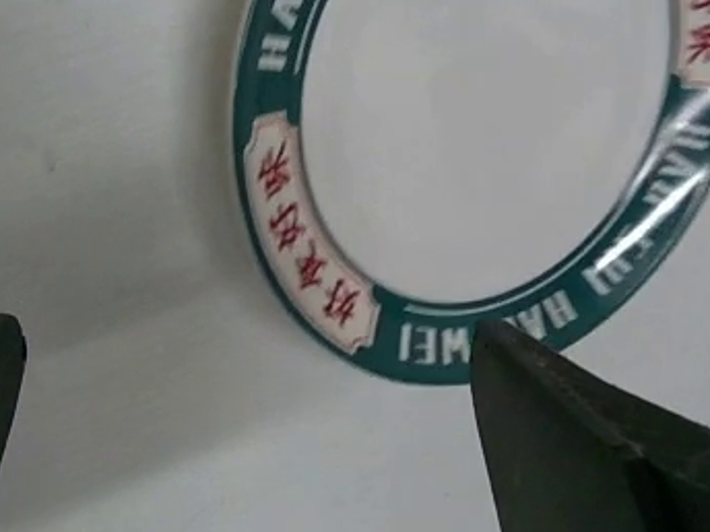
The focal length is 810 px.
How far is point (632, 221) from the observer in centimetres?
28.1

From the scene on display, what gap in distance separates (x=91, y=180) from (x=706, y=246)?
0.247 meters

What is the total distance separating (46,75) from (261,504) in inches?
6.16

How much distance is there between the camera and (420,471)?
30.2 cm

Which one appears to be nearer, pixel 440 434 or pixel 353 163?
pixel 353 163

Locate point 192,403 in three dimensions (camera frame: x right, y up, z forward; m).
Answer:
(-0.049, -0.041, 0.240)

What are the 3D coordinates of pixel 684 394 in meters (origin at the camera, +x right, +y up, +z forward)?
(0.142, -0.056, 0.367)

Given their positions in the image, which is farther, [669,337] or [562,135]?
[669,337]

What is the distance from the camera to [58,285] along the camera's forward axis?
20.5 cm

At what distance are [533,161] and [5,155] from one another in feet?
0.532

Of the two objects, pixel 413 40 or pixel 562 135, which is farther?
pixel 562 135

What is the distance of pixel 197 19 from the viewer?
0.647ft

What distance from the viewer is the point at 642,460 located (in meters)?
0.085

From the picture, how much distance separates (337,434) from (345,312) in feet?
0.198

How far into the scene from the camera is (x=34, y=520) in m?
0.228

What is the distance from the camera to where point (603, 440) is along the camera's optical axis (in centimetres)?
9.2

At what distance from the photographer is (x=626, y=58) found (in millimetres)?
267

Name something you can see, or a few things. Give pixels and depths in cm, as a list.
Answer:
- teal-rimmed plate (494, 52): 24.3 cm
